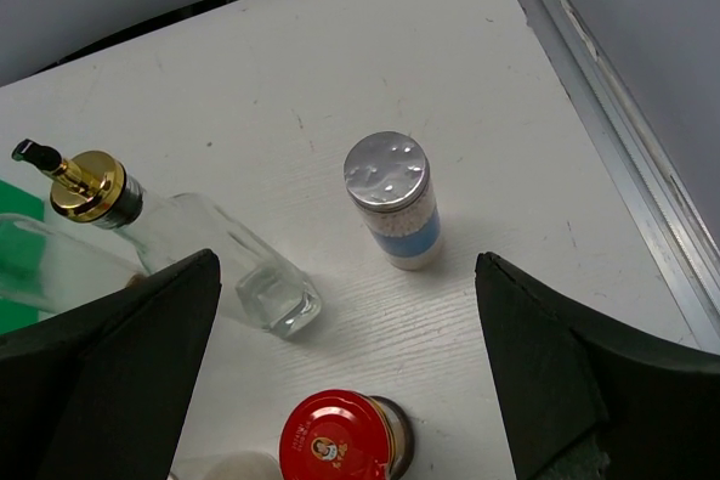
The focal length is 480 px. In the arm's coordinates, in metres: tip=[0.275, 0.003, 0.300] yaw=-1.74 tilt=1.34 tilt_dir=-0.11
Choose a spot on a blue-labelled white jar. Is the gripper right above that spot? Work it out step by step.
Blue-labelled white jar: at (386, 165)
Going straight down, the gripper lands at: (438, 370)
Offset right in the image ≈ -0.012 m
Offset up in the image ≈ 0.114 m
Image right, in the arm's axes = (cos(yaw), sin(yaw)) = (cos(-1.74), sin(-1.74)) = (-0.168, -0.986)
Image up, in the arm's axes = (-sin(yaw), cos(yaw)) = (0.986, -0.168)
Move = offset right · image right + offset up · image up = -0.012 · (-0.168, -0.986) + 0.114 · (0.986, -0.168) = (0.114, -0.007) m
Target = tip + move = (0.275, 0.003) + (0.114, -0.007) = (0.389, -0.004) m
Distance to move = √(0.114² + (-0.007)²) = 0.114 m
Lined up (within 0.02 m)? 0.114 ≥ 0.02, so no
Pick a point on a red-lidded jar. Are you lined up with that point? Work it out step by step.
Red-lidded jar: at (346, 441)
Going straight down, the gripper lands at: (438, 370)
Offset right in the image ≈ -0.042 m
Offset up in the image ≈ -0.053 m
Image right, in the arm's axes = (cos(yaw), sin(yaw)) = (cos(-1.74), sin(-1.74)) = (-0.168, -0.986)
Image up, in the arm's axes = (-sin(yaw), cos(yaw)) = (0.986, -0.168)
Move = offset right · image right + offset up · image up = -0.042 · (-0.168, -0.986) + (-0.053) · (0.986, -0.168) = (-0.045, 0.050) m
Target = tip + move = (0.275, 0.003) + (-0.045, 0.050) = (0.230, 0.053) m
Distance to move = √((-0.045)² + 0.050²) = 0.067 m
Lined up (within 0.02 m)? 0.067 ≥ 0.02, so no
